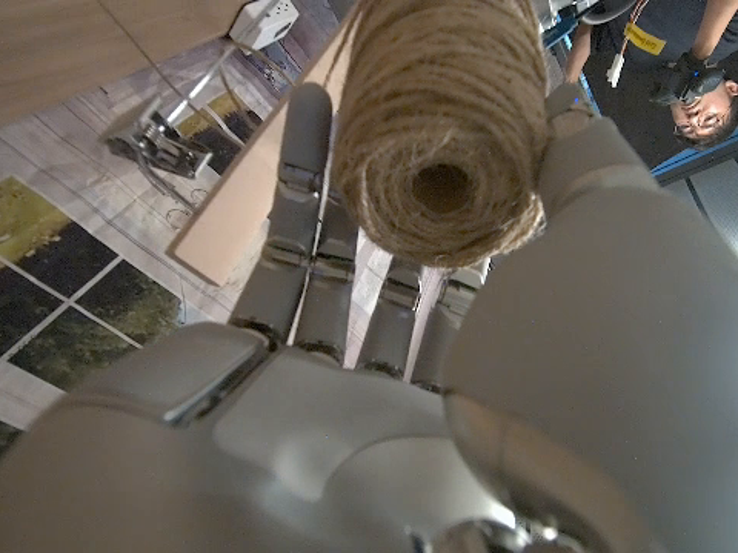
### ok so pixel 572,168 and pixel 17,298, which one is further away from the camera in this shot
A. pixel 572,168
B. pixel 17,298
B

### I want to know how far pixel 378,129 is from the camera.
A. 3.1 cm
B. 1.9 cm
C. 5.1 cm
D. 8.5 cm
D

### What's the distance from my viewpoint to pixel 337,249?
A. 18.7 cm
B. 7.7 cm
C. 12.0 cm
C

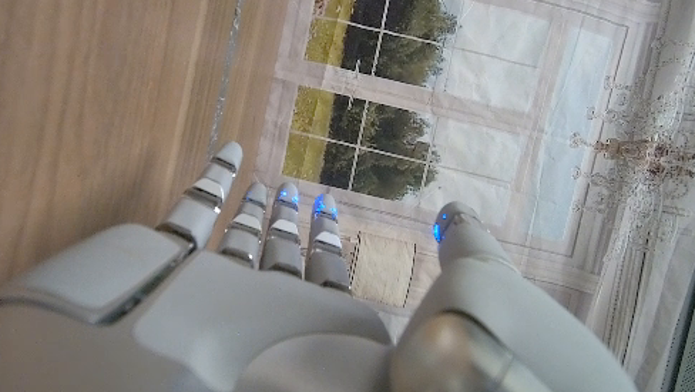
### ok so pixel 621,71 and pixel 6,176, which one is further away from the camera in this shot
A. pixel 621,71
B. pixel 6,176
A

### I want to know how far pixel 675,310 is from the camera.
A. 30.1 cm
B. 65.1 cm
B

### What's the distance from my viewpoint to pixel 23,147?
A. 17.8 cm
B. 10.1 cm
B

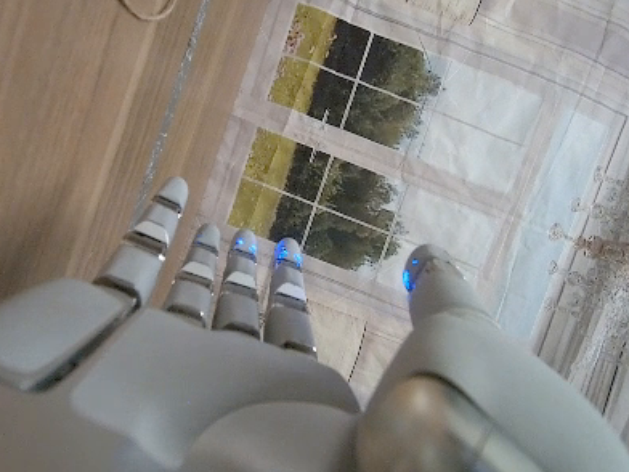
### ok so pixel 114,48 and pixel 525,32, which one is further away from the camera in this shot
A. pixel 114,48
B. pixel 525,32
B

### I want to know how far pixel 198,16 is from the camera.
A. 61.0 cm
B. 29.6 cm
B

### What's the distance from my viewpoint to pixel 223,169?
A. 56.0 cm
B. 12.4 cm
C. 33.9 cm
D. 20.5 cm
A

